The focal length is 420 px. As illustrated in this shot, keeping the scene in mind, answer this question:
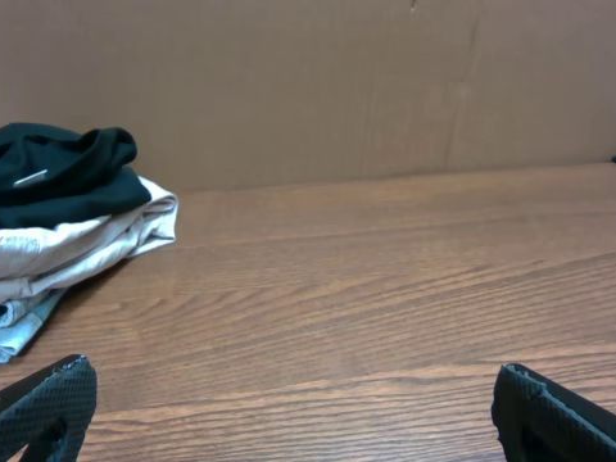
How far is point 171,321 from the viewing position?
14.22 inches

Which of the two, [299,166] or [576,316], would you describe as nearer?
[576,316]

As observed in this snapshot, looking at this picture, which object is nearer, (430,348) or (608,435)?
(608,435)

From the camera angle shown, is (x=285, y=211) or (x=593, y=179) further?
(x=593, y=179)

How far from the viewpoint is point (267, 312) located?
37.6 centimetres

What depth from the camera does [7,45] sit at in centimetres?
46.0

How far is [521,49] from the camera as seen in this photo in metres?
0.603

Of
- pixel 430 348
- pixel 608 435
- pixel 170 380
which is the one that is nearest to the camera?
pixel 608 435

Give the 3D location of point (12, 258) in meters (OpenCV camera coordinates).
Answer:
(-0.208, 0.019, 0.285)

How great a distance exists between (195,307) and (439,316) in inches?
8.68

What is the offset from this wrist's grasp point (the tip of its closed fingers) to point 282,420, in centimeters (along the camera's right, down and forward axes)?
(-1.4, 9.4, 18.5)

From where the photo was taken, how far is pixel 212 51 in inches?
20.00

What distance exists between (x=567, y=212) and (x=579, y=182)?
12.6 centimetres

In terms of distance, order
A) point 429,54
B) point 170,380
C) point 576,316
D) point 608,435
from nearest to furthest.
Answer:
point 608,435 < point 170,380 < point 576,316 < point 429,54

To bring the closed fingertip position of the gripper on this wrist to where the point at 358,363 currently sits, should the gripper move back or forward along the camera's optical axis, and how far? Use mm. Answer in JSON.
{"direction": "forward", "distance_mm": 230}

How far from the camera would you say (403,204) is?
0.575m

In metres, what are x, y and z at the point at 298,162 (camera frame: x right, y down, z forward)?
(-0.015, -0.101, 0.617)

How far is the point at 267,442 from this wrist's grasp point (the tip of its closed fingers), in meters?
0.200

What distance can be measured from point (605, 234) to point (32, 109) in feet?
2.351

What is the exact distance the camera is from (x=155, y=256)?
0.453 metres

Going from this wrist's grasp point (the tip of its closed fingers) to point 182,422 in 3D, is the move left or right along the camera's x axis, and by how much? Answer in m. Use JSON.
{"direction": "left", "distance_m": 0.081}

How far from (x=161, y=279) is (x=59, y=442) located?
34.8 centimetres

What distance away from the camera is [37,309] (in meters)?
0.336

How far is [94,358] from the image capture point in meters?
0.322

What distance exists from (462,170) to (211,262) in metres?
0.455

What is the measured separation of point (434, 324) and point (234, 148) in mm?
363

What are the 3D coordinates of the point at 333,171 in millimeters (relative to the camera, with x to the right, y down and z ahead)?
(37, -91, 637)
